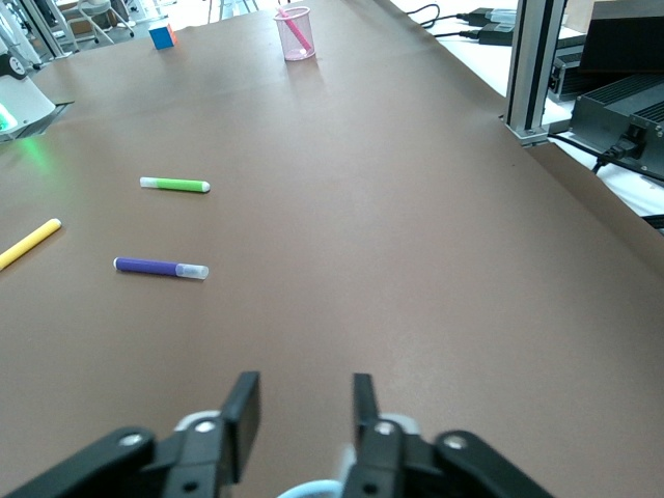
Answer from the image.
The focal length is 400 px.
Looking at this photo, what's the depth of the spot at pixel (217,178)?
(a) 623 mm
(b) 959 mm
a
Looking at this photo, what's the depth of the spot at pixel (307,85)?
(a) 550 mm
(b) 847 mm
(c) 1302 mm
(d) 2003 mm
b
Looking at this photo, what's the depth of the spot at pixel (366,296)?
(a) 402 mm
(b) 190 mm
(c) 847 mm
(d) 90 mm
a
